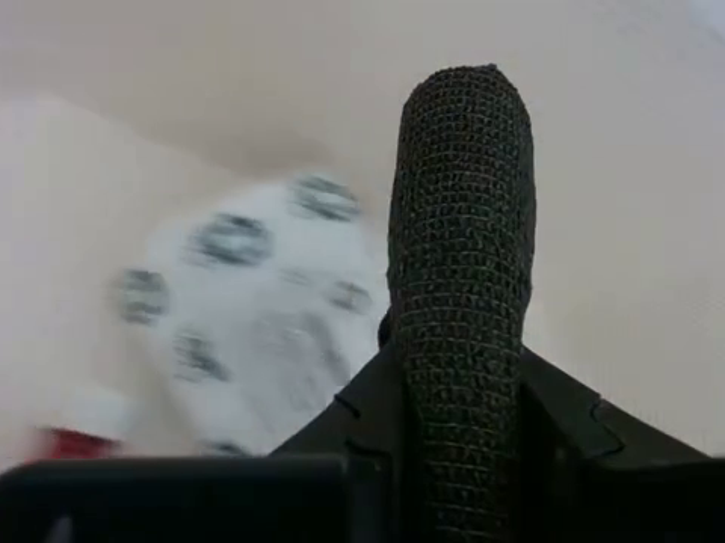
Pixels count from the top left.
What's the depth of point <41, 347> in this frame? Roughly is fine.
about 204 millimetres
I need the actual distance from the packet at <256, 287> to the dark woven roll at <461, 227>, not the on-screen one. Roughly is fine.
about 137 millimetres
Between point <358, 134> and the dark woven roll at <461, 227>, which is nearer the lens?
the dark woven roll at <461, 227>
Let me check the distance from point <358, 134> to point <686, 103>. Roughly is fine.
about 134 millimetres
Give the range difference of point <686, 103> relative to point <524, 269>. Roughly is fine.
about 82 millimetres
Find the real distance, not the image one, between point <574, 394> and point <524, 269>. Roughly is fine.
about 26 millimetres
